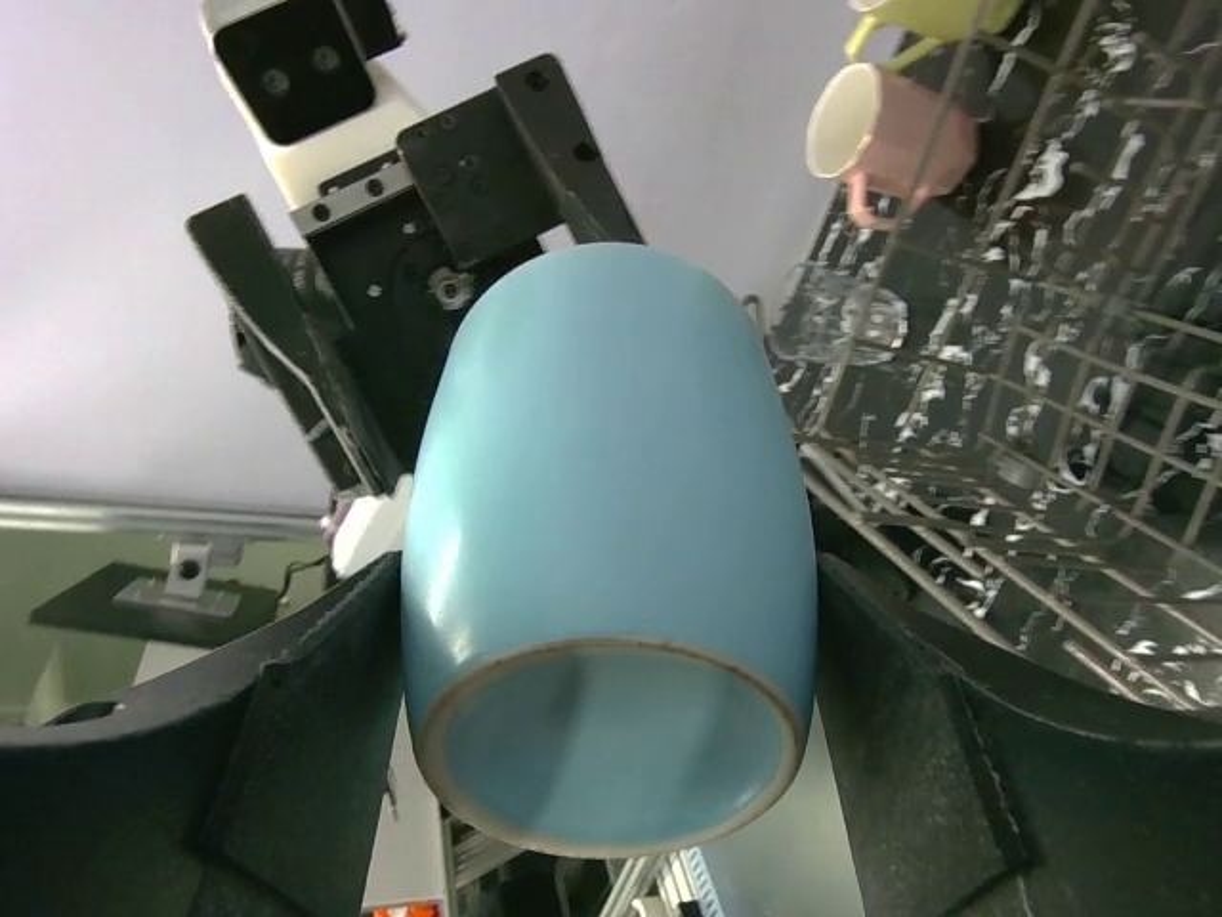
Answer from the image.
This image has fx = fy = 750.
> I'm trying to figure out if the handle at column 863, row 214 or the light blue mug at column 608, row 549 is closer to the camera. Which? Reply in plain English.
In this photo, of the handle at column 863, row 214 and the light blue mug at column 608, row 549, the one closer to the camera is the light blue mug.
